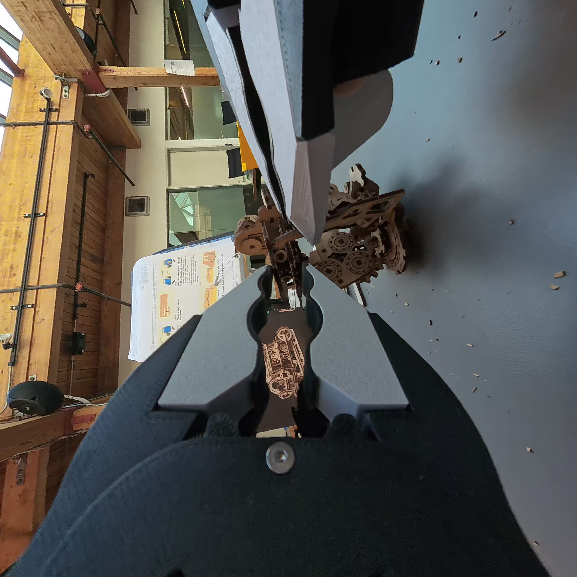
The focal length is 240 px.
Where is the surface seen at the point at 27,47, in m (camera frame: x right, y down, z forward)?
(-3.954, -3.658, 3.672)

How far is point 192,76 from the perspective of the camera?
3.792 meters

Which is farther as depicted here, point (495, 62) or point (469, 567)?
point (495, 62)

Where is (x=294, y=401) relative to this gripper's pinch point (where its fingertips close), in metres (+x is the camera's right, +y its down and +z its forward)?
(0.010, 0.209, 0.263)

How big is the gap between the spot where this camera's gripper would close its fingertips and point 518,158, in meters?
0.113

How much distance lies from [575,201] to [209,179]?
5668 mm

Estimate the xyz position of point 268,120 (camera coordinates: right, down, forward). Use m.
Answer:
(-0.008, -0.064, 0.092)

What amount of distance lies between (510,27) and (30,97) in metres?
5.715

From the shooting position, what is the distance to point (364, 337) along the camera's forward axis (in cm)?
8.4

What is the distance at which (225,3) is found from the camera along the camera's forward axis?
9.1cm

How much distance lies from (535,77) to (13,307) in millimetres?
4099

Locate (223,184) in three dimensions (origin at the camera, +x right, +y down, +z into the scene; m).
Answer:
(-1.315, -2.107, 4.914)

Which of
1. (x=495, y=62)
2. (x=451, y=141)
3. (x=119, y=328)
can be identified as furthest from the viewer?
(x=119, y=328)

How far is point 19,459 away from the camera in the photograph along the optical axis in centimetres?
234.0

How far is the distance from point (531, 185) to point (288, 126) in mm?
92

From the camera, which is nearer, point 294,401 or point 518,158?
point 518,158

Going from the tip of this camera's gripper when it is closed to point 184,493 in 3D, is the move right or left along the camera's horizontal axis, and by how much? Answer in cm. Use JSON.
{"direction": "left", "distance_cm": 1.9}

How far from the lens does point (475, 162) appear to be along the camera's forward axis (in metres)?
0.110

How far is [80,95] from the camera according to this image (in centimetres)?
363.8

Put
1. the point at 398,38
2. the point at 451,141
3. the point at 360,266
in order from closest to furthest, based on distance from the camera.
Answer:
1. the point at 398,38
2. the point at 451,141
3. the point at 360,266

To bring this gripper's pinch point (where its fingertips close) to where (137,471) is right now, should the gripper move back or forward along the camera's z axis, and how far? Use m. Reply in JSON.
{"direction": "back", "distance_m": 0.104}

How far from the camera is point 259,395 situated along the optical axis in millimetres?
76

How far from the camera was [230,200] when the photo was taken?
16.230 feet

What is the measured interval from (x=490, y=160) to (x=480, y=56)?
0.144ft

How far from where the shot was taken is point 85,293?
3.674 metres

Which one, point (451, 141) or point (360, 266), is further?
point (360, 266)

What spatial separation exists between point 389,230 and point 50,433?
3.357 m
